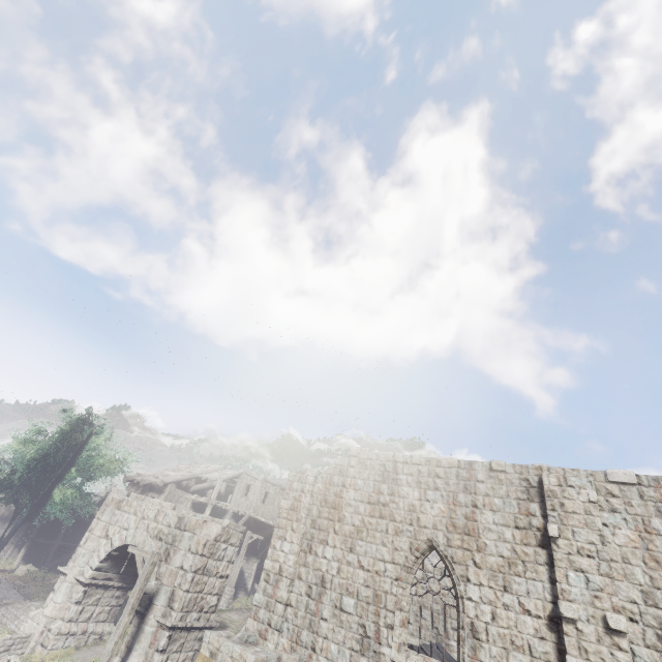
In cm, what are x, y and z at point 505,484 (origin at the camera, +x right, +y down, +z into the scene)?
(585, 516, 1111)

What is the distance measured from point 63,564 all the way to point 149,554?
33237 millimetres

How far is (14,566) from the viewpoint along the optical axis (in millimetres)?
28719

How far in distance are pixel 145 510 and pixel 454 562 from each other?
1450cm

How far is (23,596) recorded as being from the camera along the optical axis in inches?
798

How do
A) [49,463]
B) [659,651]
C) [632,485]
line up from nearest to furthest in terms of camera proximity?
[659,651]
[632,485]
[49,463]

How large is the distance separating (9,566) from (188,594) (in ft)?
90.3

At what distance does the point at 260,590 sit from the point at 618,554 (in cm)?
1148

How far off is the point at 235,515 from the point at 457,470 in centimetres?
2271

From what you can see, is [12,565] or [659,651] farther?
[12,565]

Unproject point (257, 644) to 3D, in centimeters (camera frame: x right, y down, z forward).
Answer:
(-250, 1060, 1117)

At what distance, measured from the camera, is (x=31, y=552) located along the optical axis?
32094 mm

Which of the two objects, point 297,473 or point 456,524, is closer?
point 456,524

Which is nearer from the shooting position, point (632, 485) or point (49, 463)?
point (632, 485)

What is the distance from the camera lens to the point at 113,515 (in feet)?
55.6

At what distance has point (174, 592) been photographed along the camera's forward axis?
13430 millimetres

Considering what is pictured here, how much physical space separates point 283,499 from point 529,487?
30.5 feet

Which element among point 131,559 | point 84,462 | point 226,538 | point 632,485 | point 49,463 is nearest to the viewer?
point 632,485

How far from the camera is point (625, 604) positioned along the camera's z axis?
8.35 meters

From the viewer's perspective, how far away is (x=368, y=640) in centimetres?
1028

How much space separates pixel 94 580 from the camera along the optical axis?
15336 mm

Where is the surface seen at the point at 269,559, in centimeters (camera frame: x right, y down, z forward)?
(-239, 884, 1283)

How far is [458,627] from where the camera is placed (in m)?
9.68
